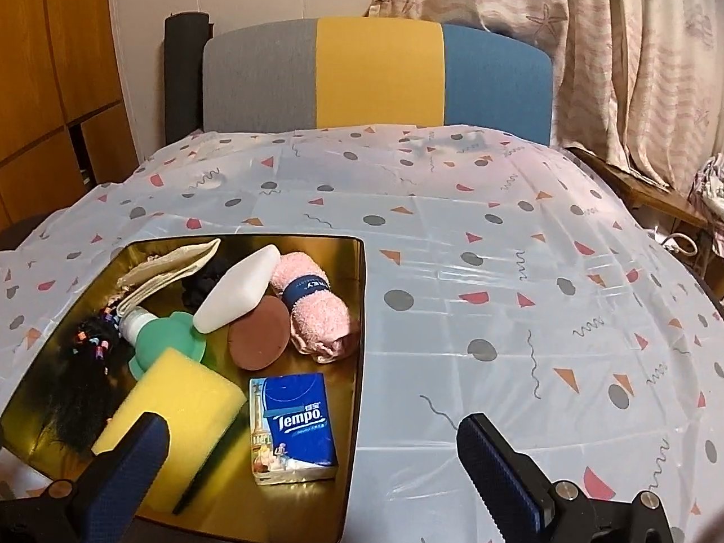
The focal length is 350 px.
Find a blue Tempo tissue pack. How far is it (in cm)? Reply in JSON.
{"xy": [296, 427], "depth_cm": 21.0}
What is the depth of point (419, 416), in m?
0.24
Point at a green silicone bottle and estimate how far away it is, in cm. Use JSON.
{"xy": [164, 335], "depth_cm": 26.6}
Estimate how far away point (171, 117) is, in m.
1.03
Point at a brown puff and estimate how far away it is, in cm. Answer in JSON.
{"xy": [258, 335], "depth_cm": 26.1}
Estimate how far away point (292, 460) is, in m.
0.19
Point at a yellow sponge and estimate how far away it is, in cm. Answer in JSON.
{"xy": [180, 416], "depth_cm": 20.7}
